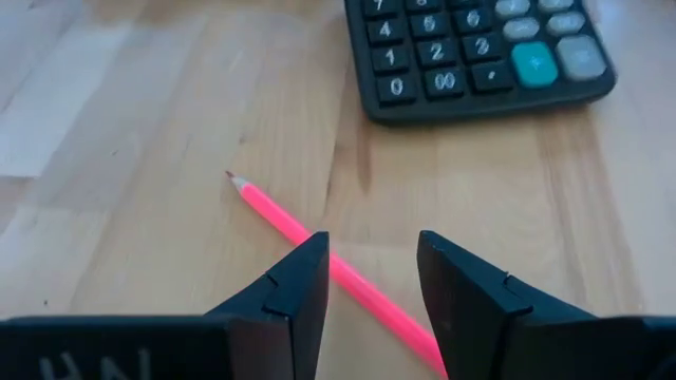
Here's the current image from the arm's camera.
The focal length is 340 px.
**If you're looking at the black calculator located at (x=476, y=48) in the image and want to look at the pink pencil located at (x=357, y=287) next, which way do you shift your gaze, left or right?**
left

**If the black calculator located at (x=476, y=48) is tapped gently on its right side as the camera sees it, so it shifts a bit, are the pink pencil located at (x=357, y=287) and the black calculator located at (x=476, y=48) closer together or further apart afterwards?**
closer together

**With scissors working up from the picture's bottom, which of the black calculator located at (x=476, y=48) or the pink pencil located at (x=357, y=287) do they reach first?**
the pink pencil

